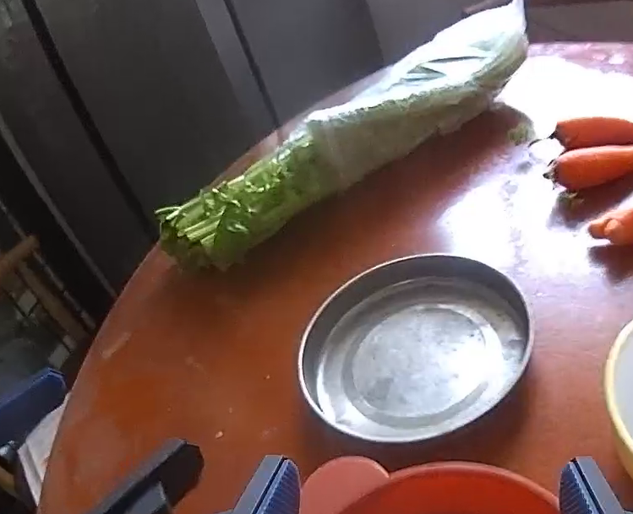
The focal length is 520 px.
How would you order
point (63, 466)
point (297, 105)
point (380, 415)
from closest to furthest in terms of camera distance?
point (380, 415)
point (63, 466)
point (297, 105)

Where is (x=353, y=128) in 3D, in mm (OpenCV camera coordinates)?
(28, -109, 434)

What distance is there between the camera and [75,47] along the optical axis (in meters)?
1.043

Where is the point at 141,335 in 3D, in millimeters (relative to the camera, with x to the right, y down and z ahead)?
(-154, 63, 434)

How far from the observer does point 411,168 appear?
48.2cm

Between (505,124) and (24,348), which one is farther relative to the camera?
(24,348)

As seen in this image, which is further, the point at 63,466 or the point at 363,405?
the point at 63,466

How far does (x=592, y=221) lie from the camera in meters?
0.313

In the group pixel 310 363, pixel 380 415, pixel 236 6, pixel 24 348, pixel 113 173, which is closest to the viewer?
pixel 380 415

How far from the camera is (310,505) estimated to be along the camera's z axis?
0.205 metres

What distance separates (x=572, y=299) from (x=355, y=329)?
140 millimetres

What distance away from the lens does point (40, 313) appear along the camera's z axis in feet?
5.287

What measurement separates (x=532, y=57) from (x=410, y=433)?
1.874ft

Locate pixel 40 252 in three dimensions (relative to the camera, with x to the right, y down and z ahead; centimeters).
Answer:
(-94.1, -4.4, 158.9)

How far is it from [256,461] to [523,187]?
29.3cm

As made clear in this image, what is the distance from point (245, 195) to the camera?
1.407 ft

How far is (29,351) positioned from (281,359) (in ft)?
4.813

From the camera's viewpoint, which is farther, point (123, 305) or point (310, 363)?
point (123, 305)

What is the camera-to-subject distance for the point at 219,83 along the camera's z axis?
3.116ft

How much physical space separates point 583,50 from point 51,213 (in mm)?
1613

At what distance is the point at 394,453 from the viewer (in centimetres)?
25.9

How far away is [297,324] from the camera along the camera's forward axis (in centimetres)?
36.9

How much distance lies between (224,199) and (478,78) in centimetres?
26.6
